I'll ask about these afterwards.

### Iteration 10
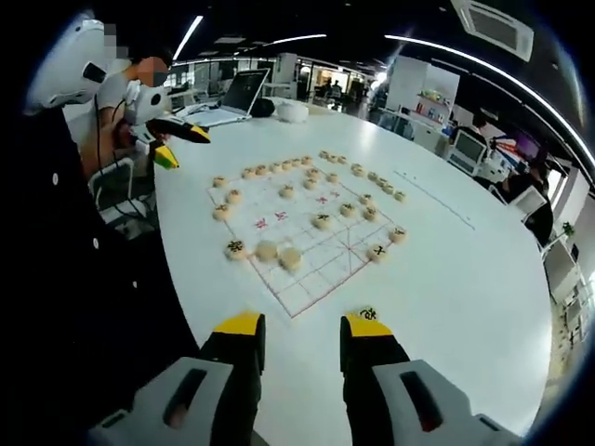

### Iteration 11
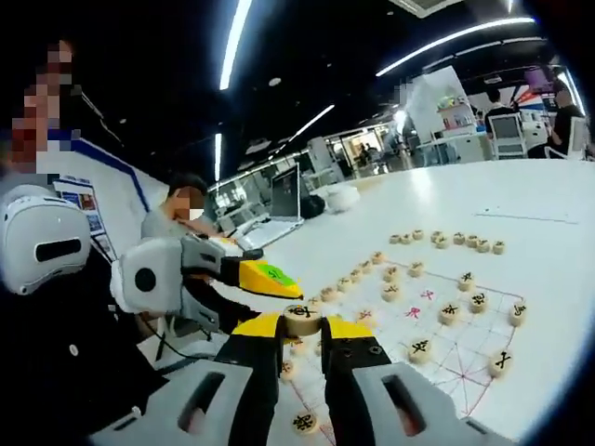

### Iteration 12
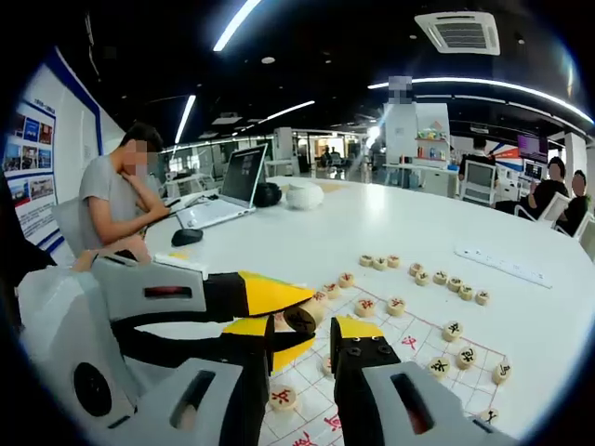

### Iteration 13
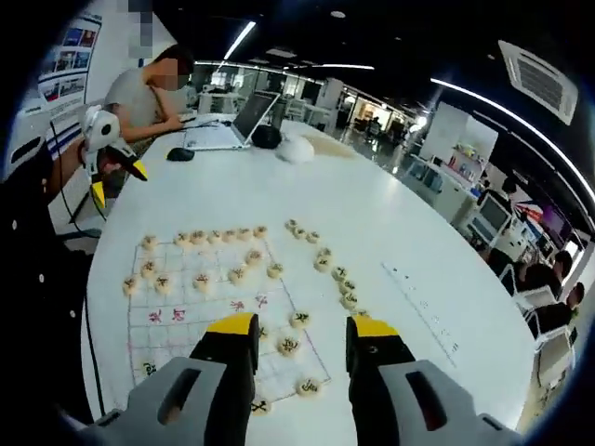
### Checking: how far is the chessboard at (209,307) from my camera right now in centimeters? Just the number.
23.0

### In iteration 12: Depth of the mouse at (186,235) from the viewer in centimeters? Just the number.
46.7

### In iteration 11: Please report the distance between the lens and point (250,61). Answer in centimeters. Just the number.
208.4

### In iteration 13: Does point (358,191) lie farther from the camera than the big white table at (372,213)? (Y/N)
Y.

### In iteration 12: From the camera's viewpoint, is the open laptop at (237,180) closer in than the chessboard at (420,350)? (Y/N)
N.

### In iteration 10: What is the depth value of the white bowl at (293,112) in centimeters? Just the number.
73.7

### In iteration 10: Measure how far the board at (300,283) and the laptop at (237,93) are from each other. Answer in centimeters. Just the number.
97.8

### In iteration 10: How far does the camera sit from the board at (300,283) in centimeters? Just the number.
21.9

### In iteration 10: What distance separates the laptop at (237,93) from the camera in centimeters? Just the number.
78.7

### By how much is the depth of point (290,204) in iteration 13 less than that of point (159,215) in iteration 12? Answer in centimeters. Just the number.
23.2

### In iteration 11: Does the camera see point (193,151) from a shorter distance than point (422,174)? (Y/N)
N.

